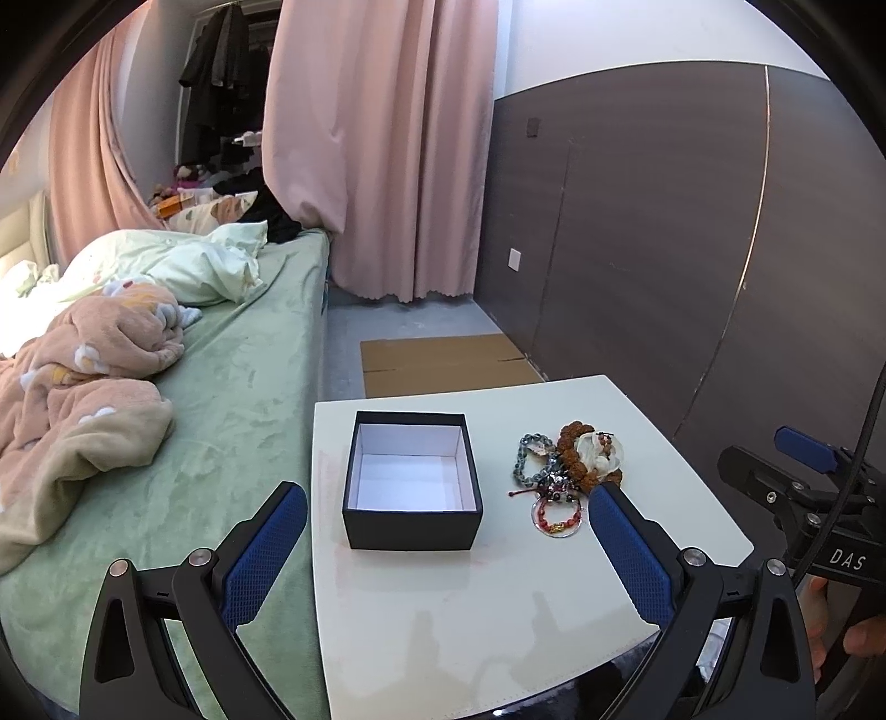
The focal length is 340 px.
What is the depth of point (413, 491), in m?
0.311
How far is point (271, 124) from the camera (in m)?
0.947
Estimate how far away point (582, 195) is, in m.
0.917
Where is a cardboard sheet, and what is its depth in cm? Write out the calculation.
Position in the image: (416, 366)
Opposite edges: (363, 369), (525, 359)
Span in the image = √((525 - 363)² + (369 - 359)²) = 162 px
True span ≈ 66.2 cm
Depth = focal length · true span / span in the image = 340 · 66.2 / 162 = 138.9 cm
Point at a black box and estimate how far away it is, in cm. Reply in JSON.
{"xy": [410, 486], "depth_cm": 31.6}
